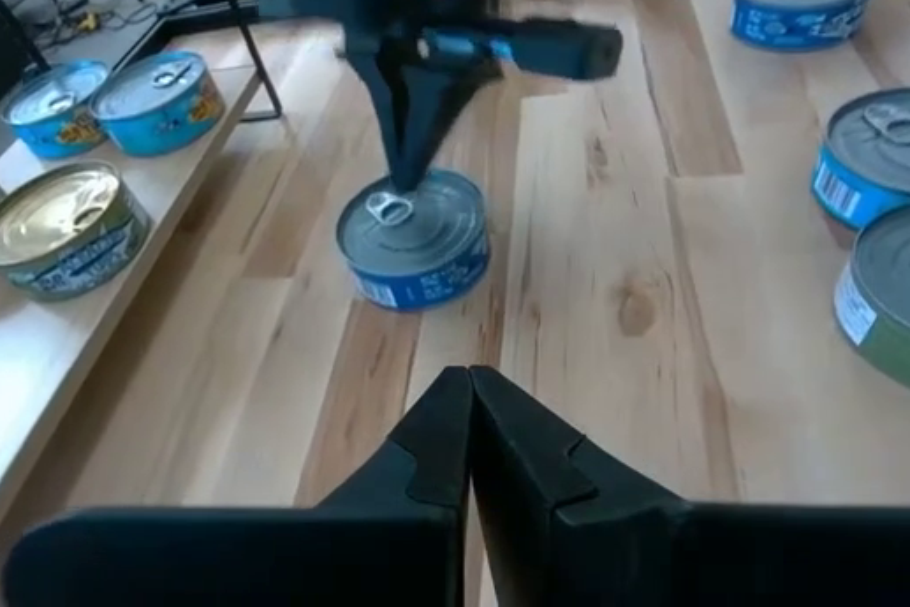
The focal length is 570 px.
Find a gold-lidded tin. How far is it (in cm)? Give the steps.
Position in the image: (62, 234)
Edge pixels: (4, 274), (128, 190)
Apparent span = sqrt((128 - 4)**2 + (274 - 190)**2) = 150 px
Physical span ~ 7.7 cm
Depth = focal length * physical span / apparent span = 570 * 7.7 / 150 = 29.3 cm
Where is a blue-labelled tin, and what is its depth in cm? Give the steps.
Position in the image: (157, 104)
Edge pixels: (106, 131), (211, 78)
Apparent span = sqrt((211 - 106)**2 + (131 - 78)**2) = 118 px
Physical span ~ 8.0 cm
Depth = focal length * physical span / apparent span = 570 * 8.0 / 118 = 38.6 cm
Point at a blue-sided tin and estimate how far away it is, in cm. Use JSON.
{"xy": [798, 9], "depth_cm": 37.1}
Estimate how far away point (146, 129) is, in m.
0.382
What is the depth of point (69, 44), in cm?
327.3
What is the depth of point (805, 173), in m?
0.316
